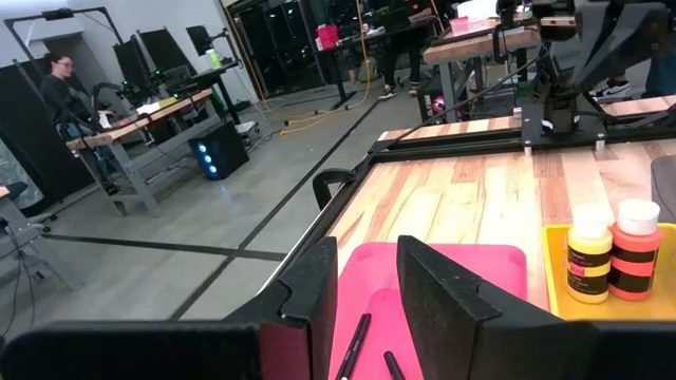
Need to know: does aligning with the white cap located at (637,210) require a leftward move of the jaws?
No
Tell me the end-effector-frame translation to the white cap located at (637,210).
0.243 meters to the right / 0.057 meters down / 0.171 meters forward
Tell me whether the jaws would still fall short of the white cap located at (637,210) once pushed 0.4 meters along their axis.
No
